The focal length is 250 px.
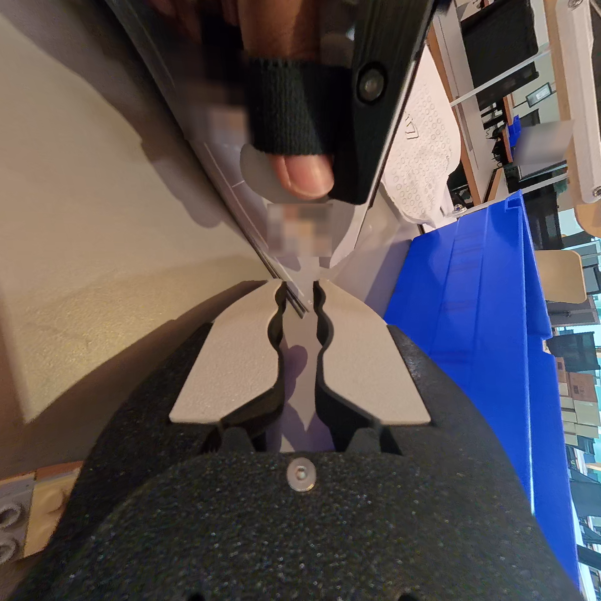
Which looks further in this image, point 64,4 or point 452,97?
point 452,97

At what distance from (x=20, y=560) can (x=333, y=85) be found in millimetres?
165

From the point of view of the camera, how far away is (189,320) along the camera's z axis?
11.7 centimetres

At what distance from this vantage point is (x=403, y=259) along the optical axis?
0.930 ft

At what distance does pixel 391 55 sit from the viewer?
58 millimetres

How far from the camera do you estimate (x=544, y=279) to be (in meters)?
1.495

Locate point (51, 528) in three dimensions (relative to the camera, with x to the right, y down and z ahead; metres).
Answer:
(-0.067, 0.062, 0.068)

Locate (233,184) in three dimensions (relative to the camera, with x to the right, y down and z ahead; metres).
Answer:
(-0.036, -0.064, 0.138)

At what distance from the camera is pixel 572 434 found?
2089 millimetres

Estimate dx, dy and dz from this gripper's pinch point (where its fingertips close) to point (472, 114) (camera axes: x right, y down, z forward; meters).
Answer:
(0.992, -1.063, 1.307)

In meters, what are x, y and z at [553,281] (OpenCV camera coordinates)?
(1.461, -0.109, 1.456)

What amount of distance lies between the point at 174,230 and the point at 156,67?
7.2 cm

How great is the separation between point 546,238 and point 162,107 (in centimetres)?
274.1

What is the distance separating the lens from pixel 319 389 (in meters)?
0.073

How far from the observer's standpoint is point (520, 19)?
1667mm

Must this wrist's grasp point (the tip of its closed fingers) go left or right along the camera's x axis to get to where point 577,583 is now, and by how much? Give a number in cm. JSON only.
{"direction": "right", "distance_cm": 20.9}

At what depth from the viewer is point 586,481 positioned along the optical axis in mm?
3080

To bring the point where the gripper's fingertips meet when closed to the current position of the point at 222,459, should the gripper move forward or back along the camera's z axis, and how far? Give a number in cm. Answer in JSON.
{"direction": "back", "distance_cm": 9.3}

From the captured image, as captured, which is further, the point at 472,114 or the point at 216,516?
the point at 472,114

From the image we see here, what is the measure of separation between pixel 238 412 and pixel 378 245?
0.723 ft

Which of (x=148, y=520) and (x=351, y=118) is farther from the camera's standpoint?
(x=351, y=118)

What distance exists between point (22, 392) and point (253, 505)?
0.086 m

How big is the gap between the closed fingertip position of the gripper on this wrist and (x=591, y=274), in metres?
2.706

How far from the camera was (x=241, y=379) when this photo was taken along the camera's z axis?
7.3 centimetres

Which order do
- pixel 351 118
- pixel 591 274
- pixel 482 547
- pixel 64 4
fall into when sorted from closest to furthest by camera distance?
pixel 482 547 < pixel 351 118 < pixel 64 4 < pixel 591 274

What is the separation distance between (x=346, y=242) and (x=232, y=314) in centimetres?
6.2

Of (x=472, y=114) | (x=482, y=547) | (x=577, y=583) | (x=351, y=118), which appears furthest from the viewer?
(x=472, y=114)
